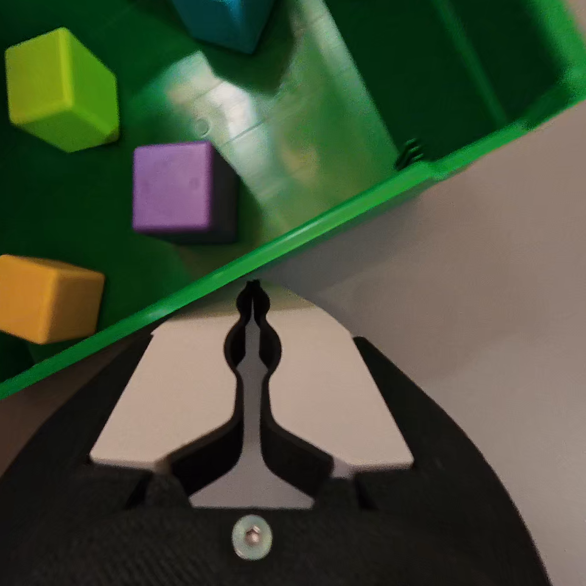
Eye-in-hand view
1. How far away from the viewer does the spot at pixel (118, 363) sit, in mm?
I'd estimate 82 mm.
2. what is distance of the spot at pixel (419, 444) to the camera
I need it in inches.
It's roughly 3 in from the lens.
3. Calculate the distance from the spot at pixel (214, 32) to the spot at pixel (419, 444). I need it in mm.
roughly 209 mm
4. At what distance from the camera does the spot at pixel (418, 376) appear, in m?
Its depth is about 0.18 m.
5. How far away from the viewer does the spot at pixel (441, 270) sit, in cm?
That's 18 cm.
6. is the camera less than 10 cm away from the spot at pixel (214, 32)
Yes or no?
No.
